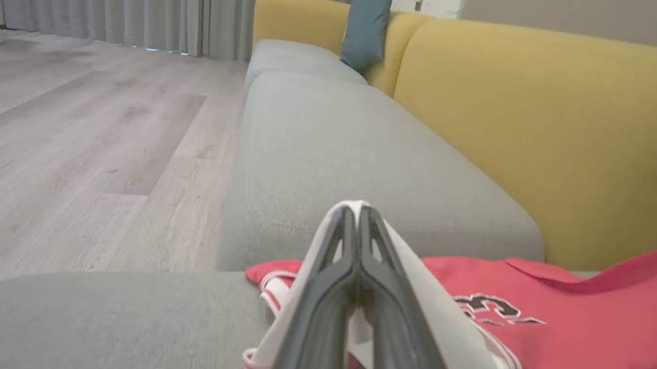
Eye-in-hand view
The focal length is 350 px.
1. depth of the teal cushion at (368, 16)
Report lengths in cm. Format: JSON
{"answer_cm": 169.7}
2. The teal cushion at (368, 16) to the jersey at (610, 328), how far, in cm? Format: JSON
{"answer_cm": 173.1}
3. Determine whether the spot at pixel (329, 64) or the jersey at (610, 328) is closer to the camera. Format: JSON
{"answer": "jersey at (610, 328)"}
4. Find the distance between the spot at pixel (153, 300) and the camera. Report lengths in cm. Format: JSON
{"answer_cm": 31.0}
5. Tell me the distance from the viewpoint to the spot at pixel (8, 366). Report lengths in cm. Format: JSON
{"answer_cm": 23.6}
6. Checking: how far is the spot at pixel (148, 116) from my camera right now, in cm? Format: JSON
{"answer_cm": 172.7}
